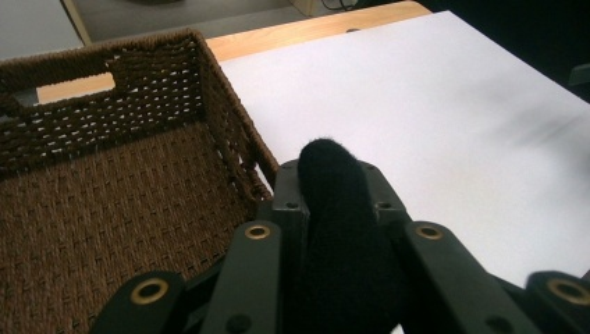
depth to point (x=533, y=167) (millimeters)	425
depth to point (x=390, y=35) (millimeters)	592
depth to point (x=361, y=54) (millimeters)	537
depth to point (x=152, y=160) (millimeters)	346
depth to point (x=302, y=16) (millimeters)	1793
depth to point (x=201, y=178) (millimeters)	341
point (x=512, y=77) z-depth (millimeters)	559
